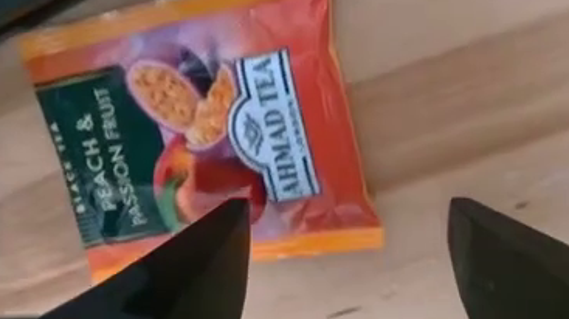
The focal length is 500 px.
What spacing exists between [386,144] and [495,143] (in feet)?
0.076

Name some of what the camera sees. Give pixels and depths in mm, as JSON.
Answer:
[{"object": "orange tea sachet", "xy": [194, 118], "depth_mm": 117}]

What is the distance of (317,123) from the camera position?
0.364 ft

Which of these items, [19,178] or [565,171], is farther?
[19,178]

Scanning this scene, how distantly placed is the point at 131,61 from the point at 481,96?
78 millimetres

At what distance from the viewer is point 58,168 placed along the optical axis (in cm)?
12.9

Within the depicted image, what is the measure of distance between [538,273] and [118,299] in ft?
0.189

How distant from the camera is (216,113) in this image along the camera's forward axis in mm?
115

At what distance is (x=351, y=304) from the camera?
0.124m

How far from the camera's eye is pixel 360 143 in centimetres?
11.1

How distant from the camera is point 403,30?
0.102m

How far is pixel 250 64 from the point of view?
0.110 meters

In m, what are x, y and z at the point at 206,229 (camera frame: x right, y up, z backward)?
(-0.013, -0.012, -0.089)

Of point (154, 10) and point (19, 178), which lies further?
point (19, 178)

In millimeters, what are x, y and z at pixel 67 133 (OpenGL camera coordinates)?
(-53, 6, -125)

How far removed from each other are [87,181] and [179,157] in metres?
0.026

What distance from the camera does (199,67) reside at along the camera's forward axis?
11.3cm
